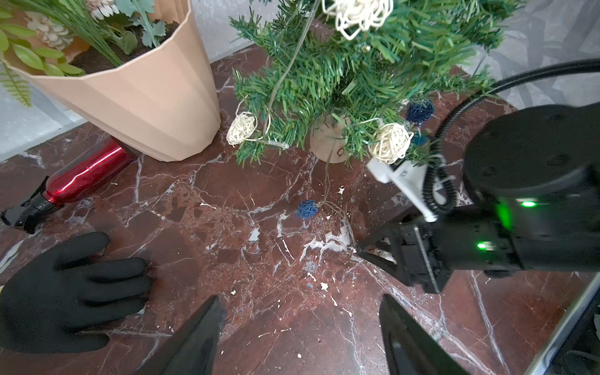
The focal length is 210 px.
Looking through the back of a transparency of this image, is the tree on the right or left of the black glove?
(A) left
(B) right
A
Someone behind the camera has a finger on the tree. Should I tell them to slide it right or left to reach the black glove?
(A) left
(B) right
A
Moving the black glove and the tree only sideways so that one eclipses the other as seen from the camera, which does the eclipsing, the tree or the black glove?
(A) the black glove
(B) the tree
B
